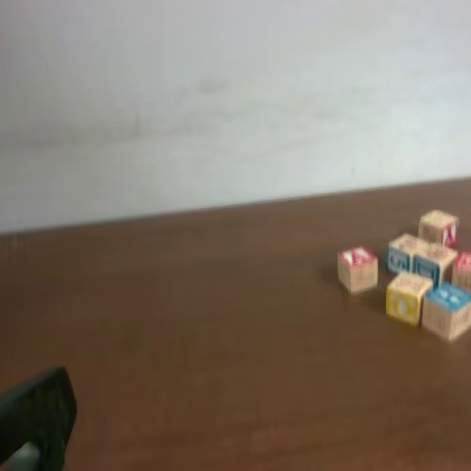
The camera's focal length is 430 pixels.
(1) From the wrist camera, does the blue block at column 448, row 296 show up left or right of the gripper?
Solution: Right.
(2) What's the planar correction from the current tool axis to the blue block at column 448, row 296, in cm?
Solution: Right by 13.8 cm, down by 13.1 cm.
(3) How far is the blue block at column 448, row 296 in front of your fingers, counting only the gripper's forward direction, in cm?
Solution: Approximately 22.8 cm.
